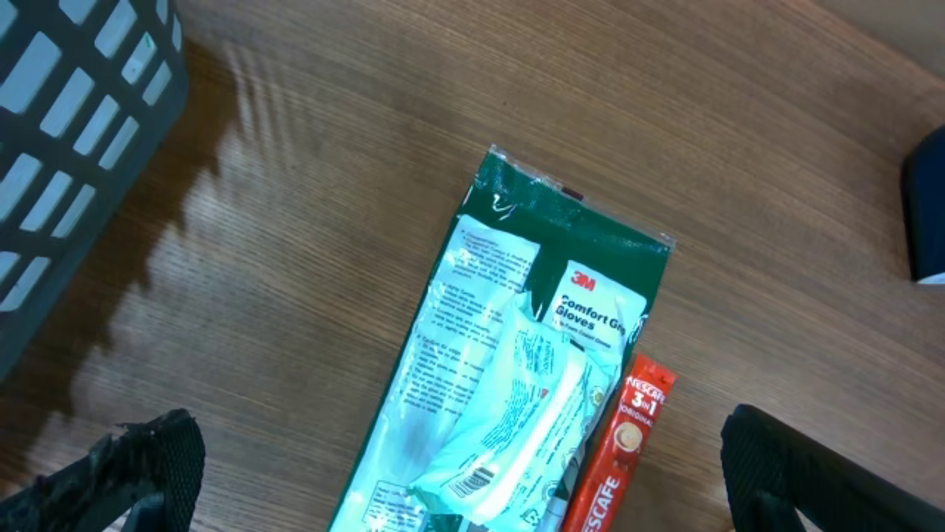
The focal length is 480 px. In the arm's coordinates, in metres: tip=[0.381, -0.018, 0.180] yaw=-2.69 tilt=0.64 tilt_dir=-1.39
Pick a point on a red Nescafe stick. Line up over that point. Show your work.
Red Nescafe stick: at (647, 384)
Where the gripper would land: (408, 375)
Error right in the image ≈ 0.151 m
Error up in the image ≈ -0.007 m
Image right, in the arm's axes = (cos(yaw), sin(yaw)) = (cos(-2.69), sin(-2.69)) = (-0.900, -0.436)
Image up, in the arm's axes = (-sin(yaw), cos(yaw)) = (0.436, -0.900)
Move = error right × image right + error up × image up = 0.151 × (-0.900, -0.436) + (-0.007) × (0.436, -0.900) = (-0.139, -0.060) m
Goal = tip + move = (0.381, -0.018) + (-0.139, -0.060) = (0.242, -0.078) m
Length of the move = √((-0.139)² + (-0.060)²) = 0.151 m
Lined up to begin with (within 0.02 m)? 0.151 ≥ 0.02, so no
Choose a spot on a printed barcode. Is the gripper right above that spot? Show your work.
Printed barcode: at (477, 481)
Where the gripper would land: (408, 375)
Error right in the image ≈ 0.035 m
Error up in the image ≈ -0.050 m
Image right, in the arm's axes = (cos(yaw), sin(yaw)) = (cos(-2.69), sin(-2.69)) = (-0.900, -0.436)
Image up, in the arm's axes = (-sin(yaw), cos(yaw)) = (0.436, -0.900)
Move = error right × image right + error up × image up = 0.035 × (-0.900, -0.436) + (-0.050) × (0.436, -0.900) = (-0.053, 0.030) m
Goal = tip + move = (0.381, -0.018) + (-0.053, 0.030) = (0.328, 0.012) m
Length of the move = √((-0.053)² + 0.030²) = 0.061 m
Lined up (within 0.02 m)? 0.061 ≥ 0.02, so no
